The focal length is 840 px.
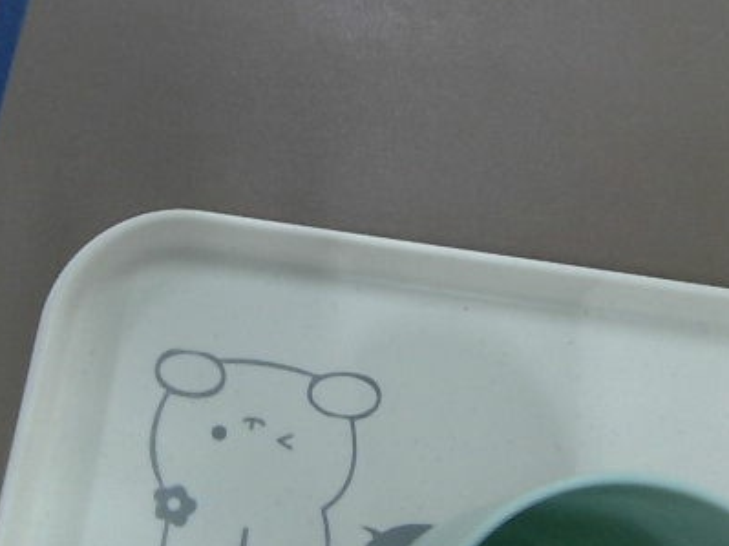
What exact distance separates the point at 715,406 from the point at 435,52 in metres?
0.130

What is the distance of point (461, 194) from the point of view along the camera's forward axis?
0.818 feet

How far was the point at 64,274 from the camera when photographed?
0.717 feet

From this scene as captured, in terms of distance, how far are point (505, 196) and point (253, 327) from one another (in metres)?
0.084

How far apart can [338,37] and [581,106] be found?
0.078 meters

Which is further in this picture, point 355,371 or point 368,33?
point 368,33

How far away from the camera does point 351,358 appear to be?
232mm

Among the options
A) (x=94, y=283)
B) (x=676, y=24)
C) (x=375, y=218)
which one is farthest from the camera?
(x=676, y=24)

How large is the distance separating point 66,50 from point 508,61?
5.30 inches

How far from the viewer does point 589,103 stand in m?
0.261

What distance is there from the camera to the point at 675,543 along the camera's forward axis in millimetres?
184

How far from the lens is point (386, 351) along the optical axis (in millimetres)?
233

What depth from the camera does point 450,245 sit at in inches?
9.68

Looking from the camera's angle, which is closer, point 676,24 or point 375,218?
point 375,218

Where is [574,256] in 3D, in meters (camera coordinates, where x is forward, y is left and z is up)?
(0.250, -0.061, 0.005)

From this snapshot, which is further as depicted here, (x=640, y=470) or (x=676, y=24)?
(x=676, y=24)

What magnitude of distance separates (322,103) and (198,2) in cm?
5.0

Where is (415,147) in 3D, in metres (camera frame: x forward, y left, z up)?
(0.251, -0.015, 0.038)

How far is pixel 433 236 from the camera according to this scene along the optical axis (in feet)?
0.806

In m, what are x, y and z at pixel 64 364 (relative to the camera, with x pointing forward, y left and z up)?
(0.219, 0.078, -0.024)

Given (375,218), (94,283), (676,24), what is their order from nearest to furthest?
(94,283) → (375,218) → (676,24)

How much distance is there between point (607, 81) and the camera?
0.263 meters
